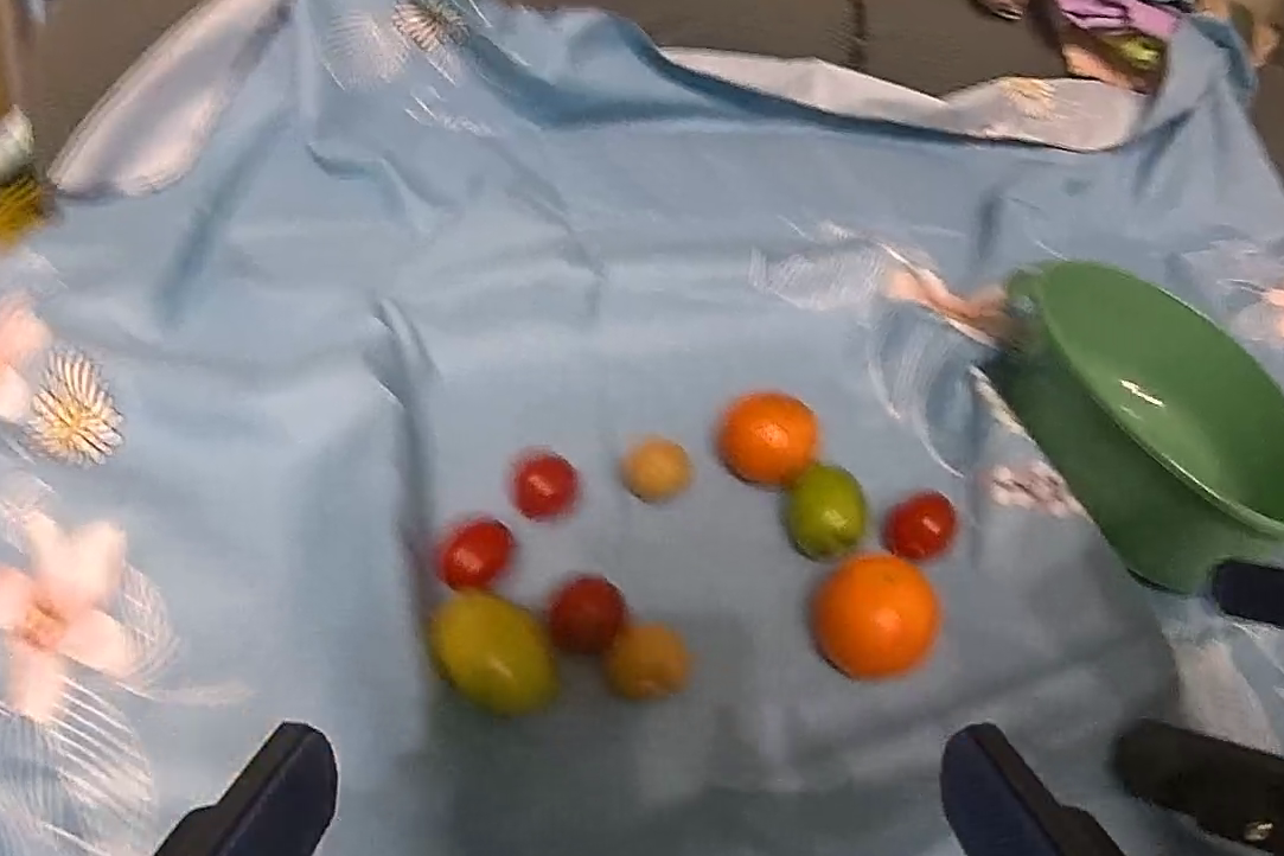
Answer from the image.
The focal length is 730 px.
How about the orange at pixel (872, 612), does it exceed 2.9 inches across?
No
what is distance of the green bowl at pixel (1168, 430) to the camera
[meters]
0.373
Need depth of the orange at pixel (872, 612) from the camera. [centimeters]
23.5
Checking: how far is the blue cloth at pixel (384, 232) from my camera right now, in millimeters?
389
